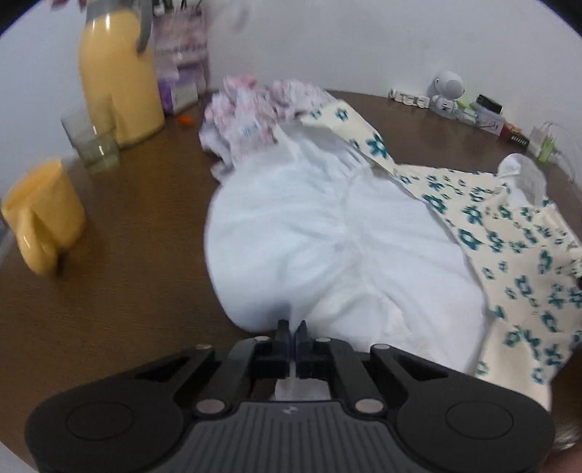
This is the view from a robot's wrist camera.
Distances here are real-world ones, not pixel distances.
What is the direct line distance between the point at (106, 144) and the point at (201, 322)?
325 mm
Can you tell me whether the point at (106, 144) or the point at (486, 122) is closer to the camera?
the point at (106, 144)
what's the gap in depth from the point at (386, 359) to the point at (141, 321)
98 mm
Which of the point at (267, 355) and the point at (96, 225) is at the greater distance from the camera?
the point at (96, 225)
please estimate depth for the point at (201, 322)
185 mm
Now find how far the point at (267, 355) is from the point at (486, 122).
814 mm
